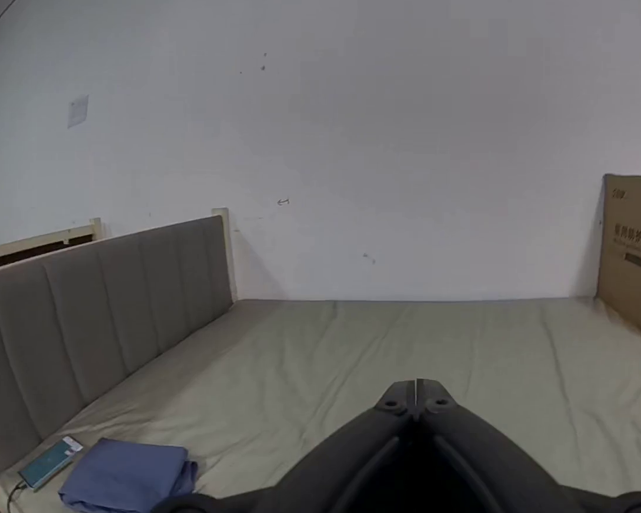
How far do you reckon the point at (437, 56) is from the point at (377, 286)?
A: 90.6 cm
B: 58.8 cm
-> A: 90.6 cm
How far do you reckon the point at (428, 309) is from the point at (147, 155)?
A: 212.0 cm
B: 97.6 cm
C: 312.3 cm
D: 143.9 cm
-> D: 143.9 cm
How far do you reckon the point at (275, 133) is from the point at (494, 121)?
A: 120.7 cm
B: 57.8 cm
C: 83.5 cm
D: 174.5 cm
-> C: 83.5 cm
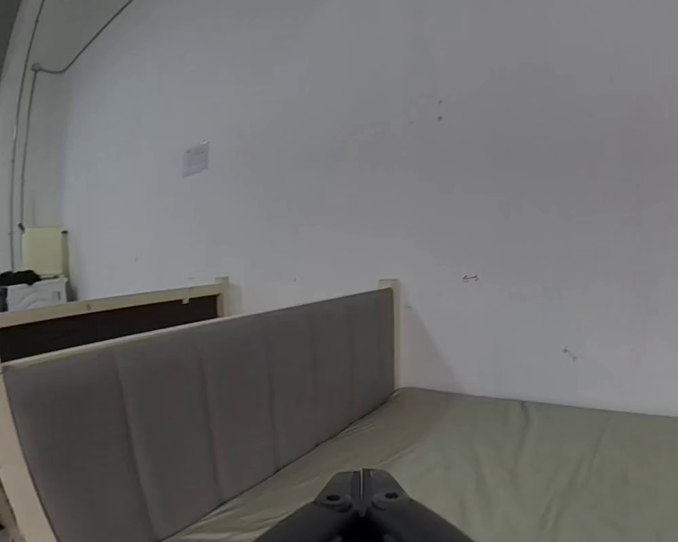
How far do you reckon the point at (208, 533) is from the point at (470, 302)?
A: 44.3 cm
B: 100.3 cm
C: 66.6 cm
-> B: 100.3 cm
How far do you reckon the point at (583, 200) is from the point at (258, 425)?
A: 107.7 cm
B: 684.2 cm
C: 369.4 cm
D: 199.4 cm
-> A: 107.7 cm
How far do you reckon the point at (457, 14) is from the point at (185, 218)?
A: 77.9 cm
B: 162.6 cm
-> B: 162.6 cm
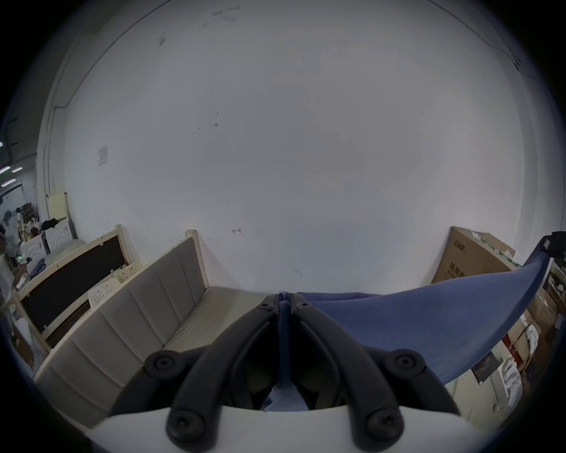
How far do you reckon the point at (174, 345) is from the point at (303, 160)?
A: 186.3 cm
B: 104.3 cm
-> B: 104.3 cm
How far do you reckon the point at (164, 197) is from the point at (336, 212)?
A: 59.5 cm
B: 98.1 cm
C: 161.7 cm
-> B: 98.1 cm
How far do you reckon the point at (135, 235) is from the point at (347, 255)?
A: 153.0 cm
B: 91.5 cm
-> A: 153.0 cm
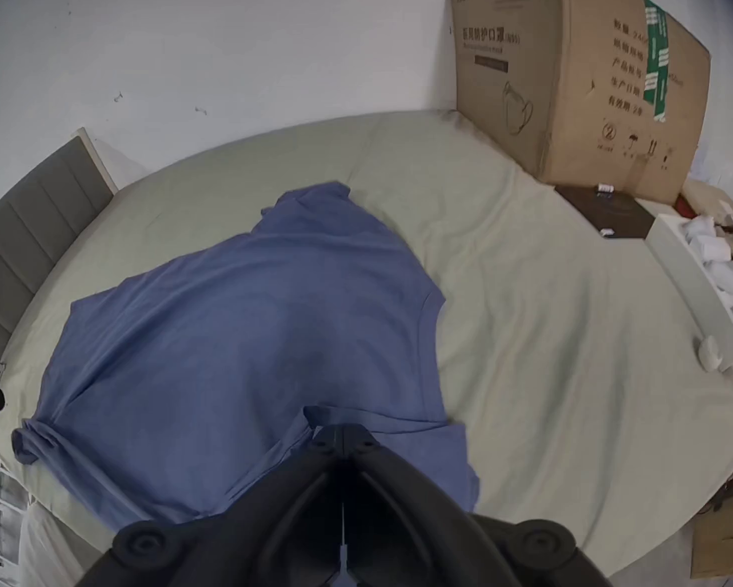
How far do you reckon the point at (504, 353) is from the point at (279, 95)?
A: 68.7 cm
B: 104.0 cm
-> B: 104.0 cm
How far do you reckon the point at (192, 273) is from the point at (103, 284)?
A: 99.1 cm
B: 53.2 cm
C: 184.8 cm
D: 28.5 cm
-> D: 28.5 cm
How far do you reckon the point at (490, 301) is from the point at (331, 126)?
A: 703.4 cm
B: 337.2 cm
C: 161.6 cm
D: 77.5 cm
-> D: 77.5 cm
